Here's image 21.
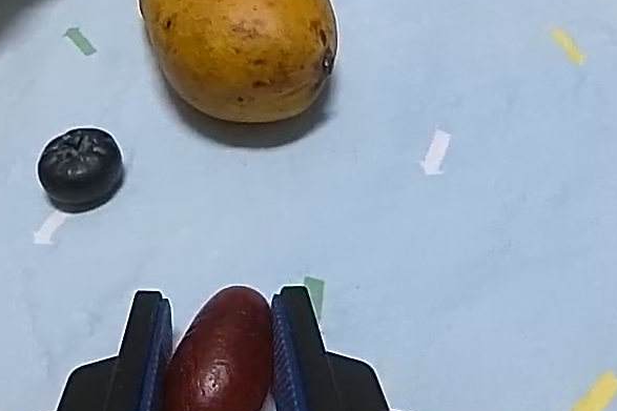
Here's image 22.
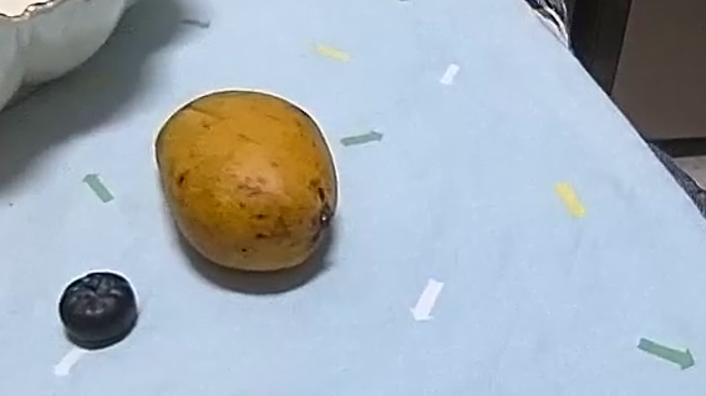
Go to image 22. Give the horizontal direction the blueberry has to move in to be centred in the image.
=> right
